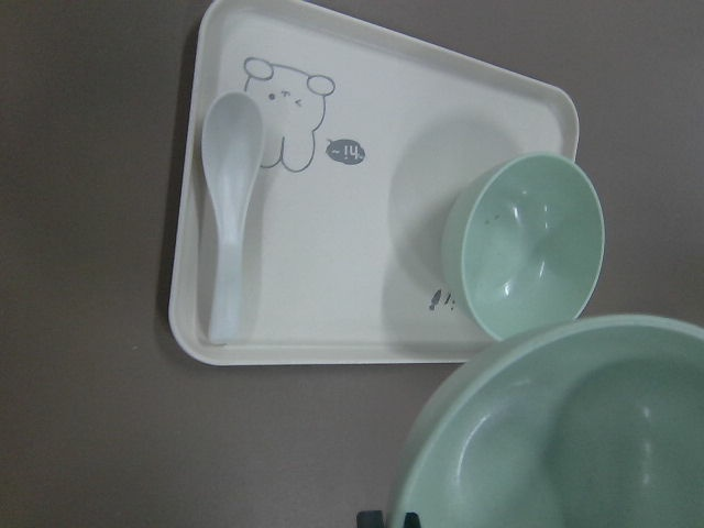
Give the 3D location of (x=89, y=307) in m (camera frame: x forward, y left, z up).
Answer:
(0.284, 0.146, -0.022)

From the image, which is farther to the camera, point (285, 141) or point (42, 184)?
point (285, 141)

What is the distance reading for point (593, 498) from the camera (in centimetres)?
20.8

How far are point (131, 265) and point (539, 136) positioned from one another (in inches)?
12.74

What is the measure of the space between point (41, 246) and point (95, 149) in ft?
0.195

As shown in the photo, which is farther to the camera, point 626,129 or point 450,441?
point 626,129

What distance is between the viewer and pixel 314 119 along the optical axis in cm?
32.9

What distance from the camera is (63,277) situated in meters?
0.277

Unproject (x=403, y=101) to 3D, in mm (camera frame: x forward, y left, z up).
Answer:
(357, -35, 115)

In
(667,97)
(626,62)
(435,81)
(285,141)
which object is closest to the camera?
(285,141)

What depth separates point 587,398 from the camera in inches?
8.03

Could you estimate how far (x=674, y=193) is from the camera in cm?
51.2

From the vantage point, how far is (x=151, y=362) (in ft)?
0.993

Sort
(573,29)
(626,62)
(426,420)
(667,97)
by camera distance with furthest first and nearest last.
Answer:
(667,97) → (626,62) → (573,29) → (426,420)

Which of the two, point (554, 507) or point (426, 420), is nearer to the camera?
point (426, 420)

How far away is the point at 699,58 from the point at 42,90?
0.569 m

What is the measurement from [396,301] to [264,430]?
0.420ft

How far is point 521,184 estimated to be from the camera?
1.223 feet

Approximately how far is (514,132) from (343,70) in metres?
0.153

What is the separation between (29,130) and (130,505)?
0.726ft

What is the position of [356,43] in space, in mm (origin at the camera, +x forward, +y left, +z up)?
(334, -3, 146)

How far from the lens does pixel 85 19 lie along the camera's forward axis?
267 millimetres

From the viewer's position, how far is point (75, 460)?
11.46 inches
